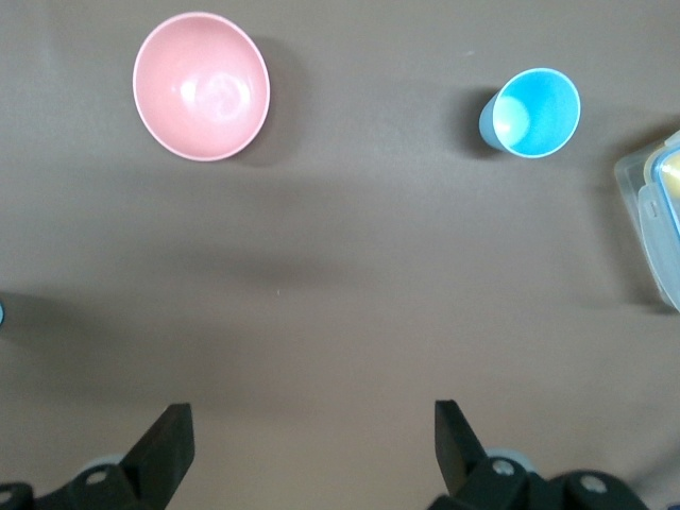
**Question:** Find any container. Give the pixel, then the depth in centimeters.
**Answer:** (652, 214), 39.0cm

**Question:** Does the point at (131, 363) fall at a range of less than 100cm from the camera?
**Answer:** Yes

